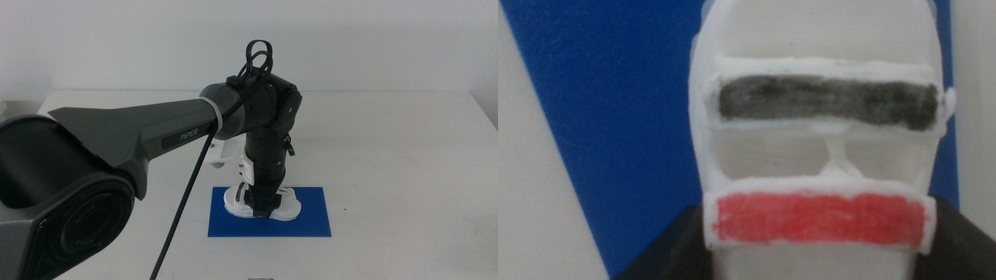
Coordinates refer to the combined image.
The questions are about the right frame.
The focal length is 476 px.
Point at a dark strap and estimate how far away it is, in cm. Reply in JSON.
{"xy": [826, 101], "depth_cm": 8.9}
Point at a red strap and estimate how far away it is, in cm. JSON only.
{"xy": [819, 219], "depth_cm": 8.7}
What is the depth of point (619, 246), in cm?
15.4
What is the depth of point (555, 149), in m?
0.141
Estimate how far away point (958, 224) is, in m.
0.101
